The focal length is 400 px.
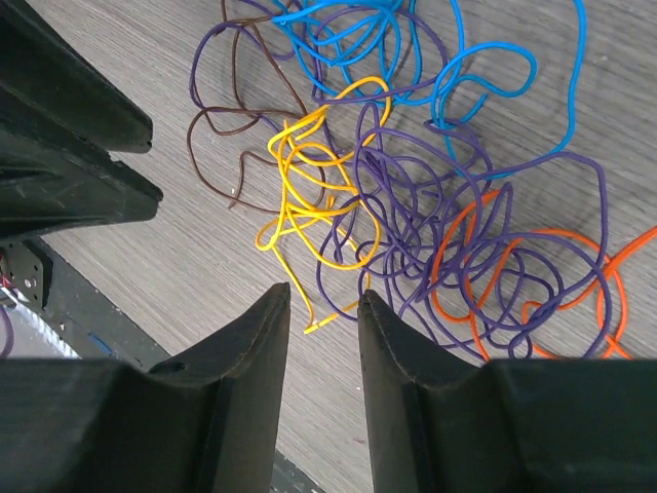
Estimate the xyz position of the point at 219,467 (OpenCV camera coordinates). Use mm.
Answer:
(-19, 37, 67)

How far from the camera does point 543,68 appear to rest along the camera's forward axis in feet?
0.50

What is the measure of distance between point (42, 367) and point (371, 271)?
0.600ft

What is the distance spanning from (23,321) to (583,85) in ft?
1.82

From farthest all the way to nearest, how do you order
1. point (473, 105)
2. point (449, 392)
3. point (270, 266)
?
point (270, 266) > point (473, 105) > point (449, 392)

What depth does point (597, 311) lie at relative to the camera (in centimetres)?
17.0

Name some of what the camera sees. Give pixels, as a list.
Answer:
- yellow strand [309,175]

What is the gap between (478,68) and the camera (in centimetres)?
16.2

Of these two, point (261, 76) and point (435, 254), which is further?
point (261, 76)

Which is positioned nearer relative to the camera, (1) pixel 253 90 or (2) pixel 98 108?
(2) pixel 98 108

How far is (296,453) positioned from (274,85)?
255 millimetres

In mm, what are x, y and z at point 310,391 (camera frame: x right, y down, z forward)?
(-13, 98, 270)

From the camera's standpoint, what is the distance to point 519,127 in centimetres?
16.2

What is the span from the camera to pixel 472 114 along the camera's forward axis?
16.7cm

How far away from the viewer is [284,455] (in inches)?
12.08

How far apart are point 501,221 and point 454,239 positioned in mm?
22

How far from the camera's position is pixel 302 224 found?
0.23 meters

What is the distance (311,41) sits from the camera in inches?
7.53
